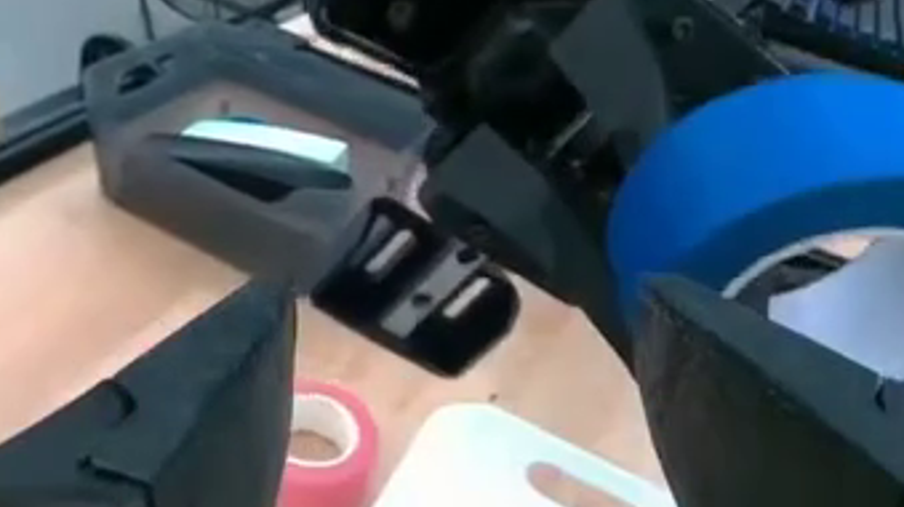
[INFO] range to the red tape roll at column 324, row 486: 0.38 m
[INFO] sideways and up-down gripper shift to the red tape roll at column 324, row 486: left: 0.04 m, down: 0.21 m
[INFO] forward distance from the gripper tips along the approach axis to the blue tape roll at column 820, row 156: 0.02 m
[INFO] the blue tape roll at column 820, row 156 left or right of hand: right
[INFO] wrist image vertical delta from the tool axis to the blue tape roll at column 820, row 156: up: 0.01 m
